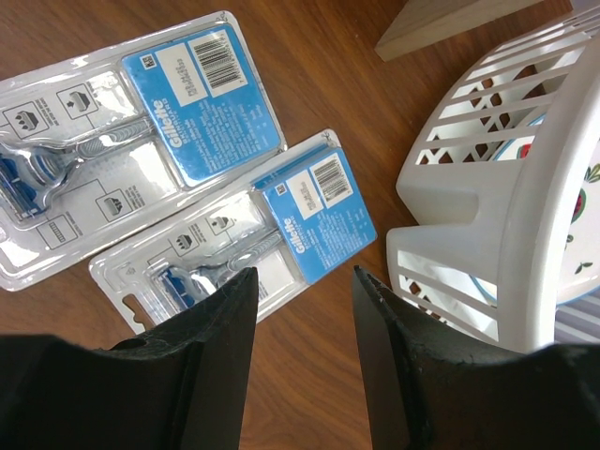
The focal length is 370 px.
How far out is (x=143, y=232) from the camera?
0.782 feet

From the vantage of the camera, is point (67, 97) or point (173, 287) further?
point (173, 287)

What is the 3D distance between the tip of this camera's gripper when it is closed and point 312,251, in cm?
12.2

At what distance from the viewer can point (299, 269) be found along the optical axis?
0.28 metres

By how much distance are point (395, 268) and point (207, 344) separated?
0.25m

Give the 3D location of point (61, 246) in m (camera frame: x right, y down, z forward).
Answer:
(-0.148, 0.009, 0.219)

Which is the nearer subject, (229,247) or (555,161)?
(555,161)

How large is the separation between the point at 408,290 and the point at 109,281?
0.734 ft

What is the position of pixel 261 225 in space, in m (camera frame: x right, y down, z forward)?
(-0.034, -0.004, 0.272)

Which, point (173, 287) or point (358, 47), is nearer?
point (173, 287)

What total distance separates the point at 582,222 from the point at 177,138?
0.36m

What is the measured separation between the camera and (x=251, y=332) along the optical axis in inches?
5.25

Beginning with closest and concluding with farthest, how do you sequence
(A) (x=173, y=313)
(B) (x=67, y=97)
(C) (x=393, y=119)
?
(B) (x=67, y=97), (A) (x=173, y=313), (C) (x=393, y=119)

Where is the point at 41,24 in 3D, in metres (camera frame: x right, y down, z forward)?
(-0.147, -0.114, 0.201)

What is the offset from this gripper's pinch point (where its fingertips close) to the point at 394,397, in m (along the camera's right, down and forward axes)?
(0.020, 0.018, -0.070)

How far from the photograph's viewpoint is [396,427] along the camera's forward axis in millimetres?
78

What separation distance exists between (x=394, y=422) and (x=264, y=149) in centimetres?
19.6

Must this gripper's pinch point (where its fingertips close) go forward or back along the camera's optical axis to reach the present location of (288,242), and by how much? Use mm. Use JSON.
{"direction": "forward", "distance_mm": 114}

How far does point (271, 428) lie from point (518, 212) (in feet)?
0.83

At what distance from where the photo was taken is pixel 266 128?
243 mm

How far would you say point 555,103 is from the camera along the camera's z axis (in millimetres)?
193

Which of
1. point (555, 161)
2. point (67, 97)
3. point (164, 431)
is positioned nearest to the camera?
point (164, 431)

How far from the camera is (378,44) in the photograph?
11.44 inches

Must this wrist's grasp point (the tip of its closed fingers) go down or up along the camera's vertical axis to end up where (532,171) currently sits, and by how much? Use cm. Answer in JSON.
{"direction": "up", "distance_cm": 4.9}

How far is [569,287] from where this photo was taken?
369 millimetres

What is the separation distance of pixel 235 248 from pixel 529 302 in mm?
183

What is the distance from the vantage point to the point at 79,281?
22.8cm
